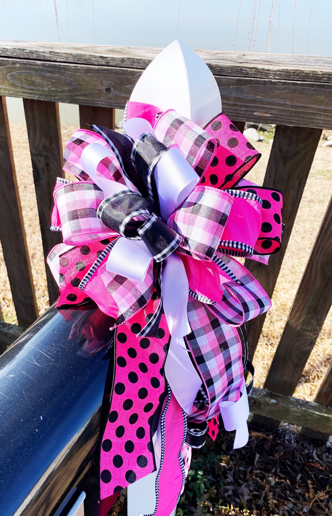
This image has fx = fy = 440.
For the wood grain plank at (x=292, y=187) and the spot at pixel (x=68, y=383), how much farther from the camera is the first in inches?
16.3in
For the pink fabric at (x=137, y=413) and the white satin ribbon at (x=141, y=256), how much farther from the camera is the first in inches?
3.7in
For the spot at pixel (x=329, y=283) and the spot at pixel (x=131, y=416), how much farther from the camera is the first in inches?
18.8in
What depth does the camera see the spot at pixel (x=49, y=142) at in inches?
43.4in
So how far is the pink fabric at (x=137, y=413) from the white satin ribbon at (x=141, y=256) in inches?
9.3in
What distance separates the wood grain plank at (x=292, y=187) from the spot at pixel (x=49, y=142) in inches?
23.7in
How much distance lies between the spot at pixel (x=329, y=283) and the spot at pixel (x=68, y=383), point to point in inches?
29.2in
